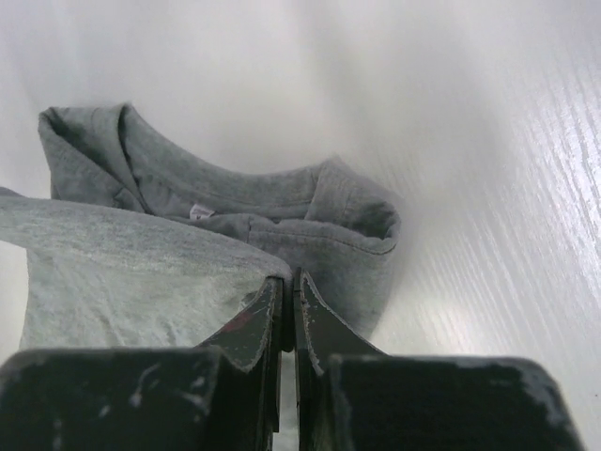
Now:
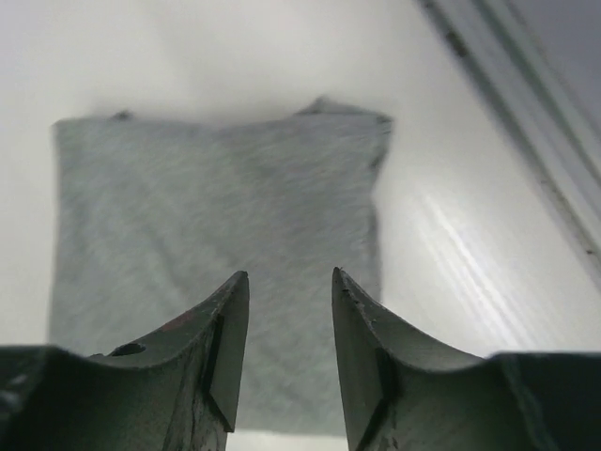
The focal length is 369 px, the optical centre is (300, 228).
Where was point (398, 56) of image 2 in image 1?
out of view
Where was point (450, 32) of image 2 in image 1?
out of view
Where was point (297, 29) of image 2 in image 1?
out of view
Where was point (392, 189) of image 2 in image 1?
out of view
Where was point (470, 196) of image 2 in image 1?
out of view
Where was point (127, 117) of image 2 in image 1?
out of view
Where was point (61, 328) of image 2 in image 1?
out of view
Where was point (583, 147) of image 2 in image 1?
out of view
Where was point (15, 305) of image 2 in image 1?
out of view
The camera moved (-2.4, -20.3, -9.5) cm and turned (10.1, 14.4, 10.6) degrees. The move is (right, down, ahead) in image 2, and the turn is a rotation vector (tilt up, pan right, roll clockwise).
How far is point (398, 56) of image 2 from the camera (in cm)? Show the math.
Match in image 1: out of view, so can't triangulate
Depth ≈ 24.0 cm
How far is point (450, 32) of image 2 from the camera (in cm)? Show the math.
Match in image 1: out of view, so can't triangulate
Depth ≈ 23.2 cm
